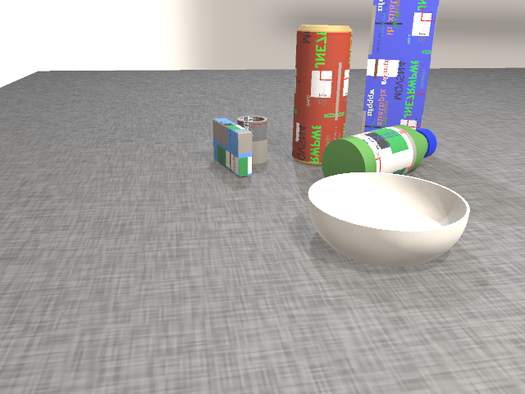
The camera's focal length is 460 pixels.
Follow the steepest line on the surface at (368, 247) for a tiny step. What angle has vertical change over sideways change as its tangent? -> Approximately 72 deg.
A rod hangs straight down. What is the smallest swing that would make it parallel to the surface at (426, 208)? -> Approximately 28 deg.
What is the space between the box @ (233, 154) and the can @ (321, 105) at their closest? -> Approximately 0.06 meters.
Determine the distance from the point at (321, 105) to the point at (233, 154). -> Approximately 0.10 meters.
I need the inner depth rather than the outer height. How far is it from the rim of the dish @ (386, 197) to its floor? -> Approximately 0.02 meters.
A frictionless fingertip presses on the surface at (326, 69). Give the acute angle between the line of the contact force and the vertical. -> Approximately 90 deg.
